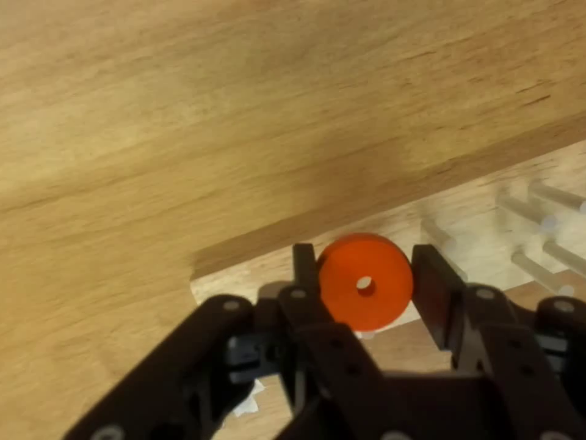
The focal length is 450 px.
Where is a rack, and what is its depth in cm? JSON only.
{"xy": [249, 268], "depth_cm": 19.8}
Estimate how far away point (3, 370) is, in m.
0.224
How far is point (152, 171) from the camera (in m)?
0.199
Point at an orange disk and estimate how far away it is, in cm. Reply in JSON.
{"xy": [340, 300], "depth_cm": 16.2}
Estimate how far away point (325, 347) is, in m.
0.095
